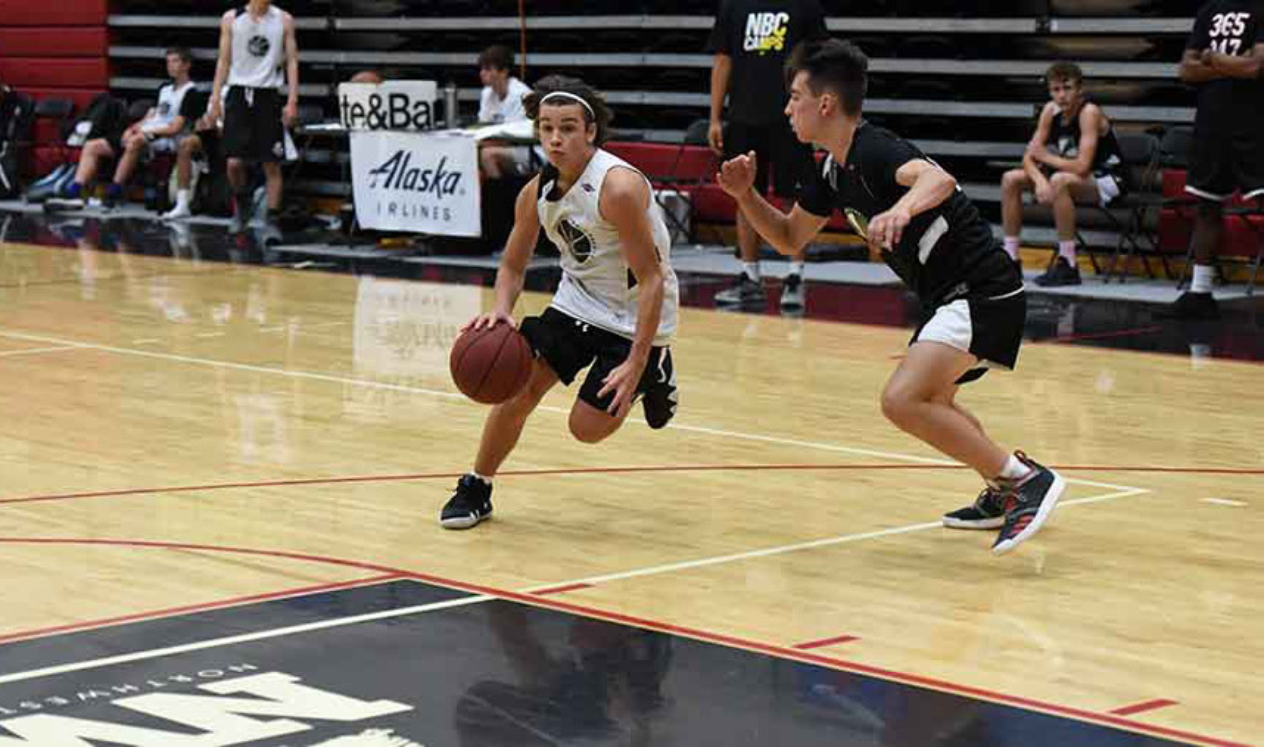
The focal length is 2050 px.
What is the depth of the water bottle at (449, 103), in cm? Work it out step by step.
Edge pixels: (450, 83), (450, 128)
True span ≈ 33.3 cm
Apparent span = 128 − 83 = 45 px
Depth = focal length × true span ÷ apparent span = 2050 × 33.3 ÷ 45 = 1517.0 cm
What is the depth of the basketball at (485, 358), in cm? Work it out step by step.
Edge pixels: (448, 360), (533, 360)
True span ≈ 25.3 cm
Apparent span = 533 − 448 = 85 px
Depth = focal length × true span ÷ apparent span = 2050 × 25.3 ÷ 85 = 610.2 cm
